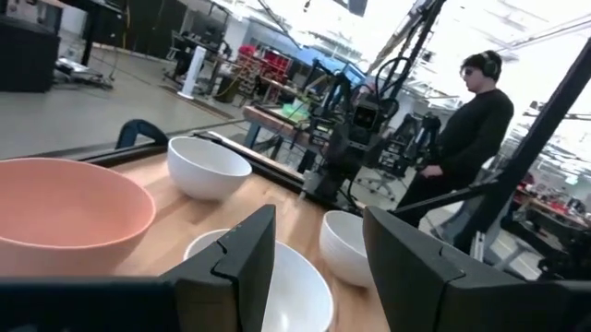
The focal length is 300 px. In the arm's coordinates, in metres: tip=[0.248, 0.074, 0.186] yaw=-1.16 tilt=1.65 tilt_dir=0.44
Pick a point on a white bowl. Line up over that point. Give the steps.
White bowl: pixel (210, 171)
Spot straight below the gripper: below the picture
Gap right in the picture ≈ -0.104 m
Gap up in the picture ≈ 0.353 m
Picture right, in the arm's axes = (cos(yaw), sin(yaw)) = (cos(-1.16), sin(-1.16)) = (0.399, -0.917)
Picture up, in the arm's axes = (-sin(yaw), cos(yaw)) = (0.917, 0.399)
Move = gap right * picture right + gap up * picture up = -0.104 * (0.399, -0.917) + 0.353 * (0.917, 0.399) = (0.282, 0.236) m
Goal = tip + move = (0.248, 0.074) + (0.282, 0.236) = (0.530, 0.310) m
Distance to move = sqrt(0.282^2 + 0.236^2) = 0.368 m
Lined up before the move (within 0.02 m)? 0.368 >= 0.02, so no
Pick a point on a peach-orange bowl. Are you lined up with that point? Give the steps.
Peach-orange bowl: pixel (78, 212)
Spot straight below the gripper: below the picture
Gap right in the picture ≈ -0.201 m
Gap up in the picture ≈ 0.210 m
Picture right, in the arm's axes = (cos(yaw), sin(yaw)) = (cos(-1.16), sin(-1.16)) = (0.399, -0.917)
Picture up, in the arm's axes = (-sin(yaw), cos(yaw)) = (0.917, 0.399)
Move = gap right * picture right + gap up * picture up = -0.201 * (0.399, -0.917) + 0.210 * (0.917, 0.399) = (0.112, 0.268) m
Goal = tip + move = (0.248, 0.074) + (0.112, 0.268) = (0.360, 0.342) m
Distance to move = sqrt(0.112^2 + 0.268^2) = 0.290 m
Lined up (within 0.02 m)? 0.290 >= 0.02, so no
